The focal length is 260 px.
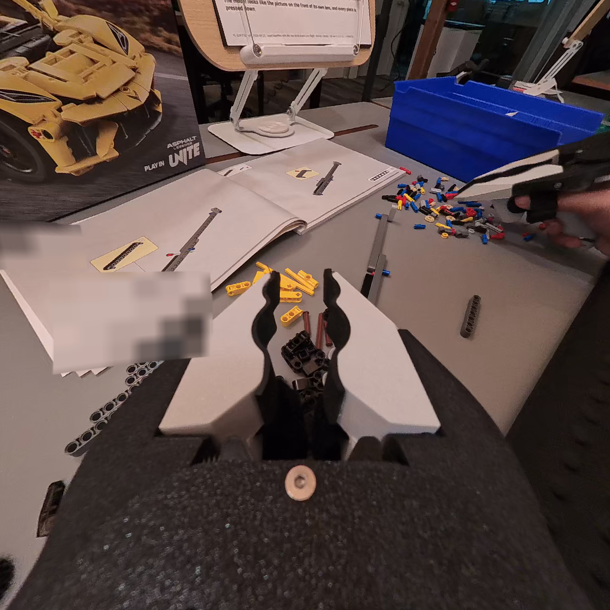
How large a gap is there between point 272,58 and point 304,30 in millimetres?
77

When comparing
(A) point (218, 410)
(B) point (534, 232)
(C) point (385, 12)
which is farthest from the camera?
(C) point (385, 12)

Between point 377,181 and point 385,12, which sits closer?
point 377,181

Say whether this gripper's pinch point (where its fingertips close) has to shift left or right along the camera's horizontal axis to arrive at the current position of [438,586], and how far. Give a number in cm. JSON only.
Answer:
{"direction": "right", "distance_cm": 2.0}

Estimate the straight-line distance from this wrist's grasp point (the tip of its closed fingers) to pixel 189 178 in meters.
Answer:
0.308

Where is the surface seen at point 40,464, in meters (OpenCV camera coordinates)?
(-0.155, 0.094, 0.150)

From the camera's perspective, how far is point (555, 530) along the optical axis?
0.133 m

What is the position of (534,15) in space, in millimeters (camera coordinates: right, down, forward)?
(3760, -4745, 4198)

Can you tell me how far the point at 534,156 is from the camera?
0.309m

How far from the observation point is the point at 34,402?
0.561 ft

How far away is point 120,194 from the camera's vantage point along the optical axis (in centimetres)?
33.2

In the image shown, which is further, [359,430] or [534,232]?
[534,232]

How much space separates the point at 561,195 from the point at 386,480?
37.6cm

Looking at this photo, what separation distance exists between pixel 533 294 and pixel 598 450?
0.169m

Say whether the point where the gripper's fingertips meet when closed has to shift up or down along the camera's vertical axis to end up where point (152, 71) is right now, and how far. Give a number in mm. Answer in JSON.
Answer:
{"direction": "up", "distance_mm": 260}

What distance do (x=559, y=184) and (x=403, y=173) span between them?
0.229 m

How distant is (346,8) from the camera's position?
1.338 feet

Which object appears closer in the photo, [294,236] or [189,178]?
[294,236]

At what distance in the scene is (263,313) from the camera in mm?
104

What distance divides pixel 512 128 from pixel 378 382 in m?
0.483

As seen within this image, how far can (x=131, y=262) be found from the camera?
0.258 m

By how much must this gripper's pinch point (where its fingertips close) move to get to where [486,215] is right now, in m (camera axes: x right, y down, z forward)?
(0.271, -0.120, 0.230)

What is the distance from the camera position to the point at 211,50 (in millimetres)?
326

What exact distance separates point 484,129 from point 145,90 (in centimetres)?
47.0

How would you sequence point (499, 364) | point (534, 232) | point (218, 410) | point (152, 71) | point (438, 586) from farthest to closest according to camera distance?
point (534, 232) > point (152, 71) > point (499, 364) > point (218, 410) > point (438, 586)

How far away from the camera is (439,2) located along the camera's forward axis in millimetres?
2974

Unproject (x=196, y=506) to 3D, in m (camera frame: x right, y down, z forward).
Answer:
(-0.020, 0.037, 0.047)
